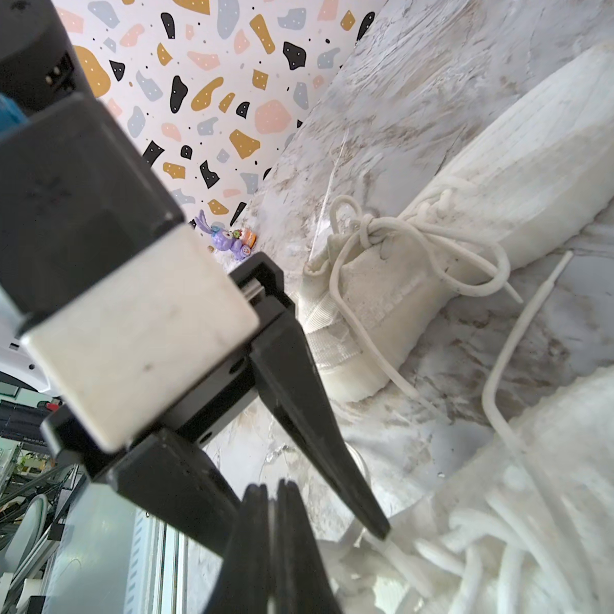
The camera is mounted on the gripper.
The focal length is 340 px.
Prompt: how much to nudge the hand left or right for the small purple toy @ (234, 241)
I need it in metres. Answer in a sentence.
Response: The left/right displacement of the small purple toy @ (234, 241) relative to the tool tip is 0.061 m to the left.

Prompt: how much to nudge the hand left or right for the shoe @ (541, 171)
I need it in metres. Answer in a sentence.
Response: The left/right displacement of the shoe @ (541, 171) relative to the tool tip is 0.131 m to the right.

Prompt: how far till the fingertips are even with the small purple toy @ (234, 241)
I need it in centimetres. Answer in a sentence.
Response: Depth-wise, along the approach, the small purple toy @ (234, 241) lies in front of the fingers by 42.9 cm.

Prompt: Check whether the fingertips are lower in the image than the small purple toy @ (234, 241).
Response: Yep.

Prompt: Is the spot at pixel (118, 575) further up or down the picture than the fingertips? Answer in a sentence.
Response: In the picture, the spot at pixel (118, 575) appears further down.

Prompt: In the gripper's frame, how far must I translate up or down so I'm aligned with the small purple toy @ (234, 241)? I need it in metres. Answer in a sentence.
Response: In the gripper frame, the vertical correction needed to align with the small purple toy @ (234, 241) is 0.061 m down.

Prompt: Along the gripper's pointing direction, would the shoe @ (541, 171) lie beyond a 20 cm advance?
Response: nope

